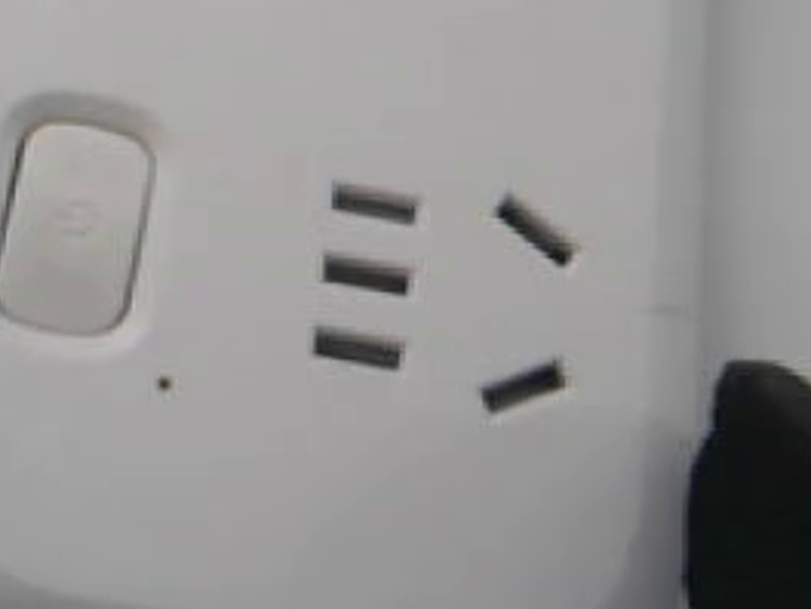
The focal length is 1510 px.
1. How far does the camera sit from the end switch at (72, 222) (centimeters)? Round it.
approx. 12 cm
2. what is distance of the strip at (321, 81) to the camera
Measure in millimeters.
approx. 132 mm
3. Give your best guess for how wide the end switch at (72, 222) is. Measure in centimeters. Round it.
approx. 1 cm
